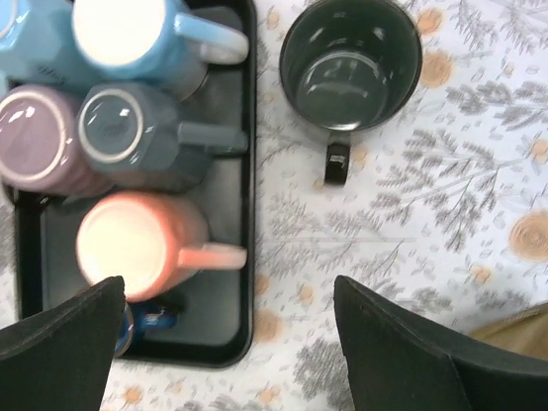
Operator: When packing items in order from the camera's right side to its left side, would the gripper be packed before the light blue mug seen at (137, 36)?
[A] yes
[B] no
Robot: [A] yes
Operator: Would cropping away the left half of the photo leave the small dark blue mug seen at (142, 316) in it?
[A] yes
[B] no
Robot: [B] no
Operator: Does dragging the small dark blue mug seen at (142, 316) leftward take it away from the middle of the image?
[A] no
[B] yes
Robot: [B] yes
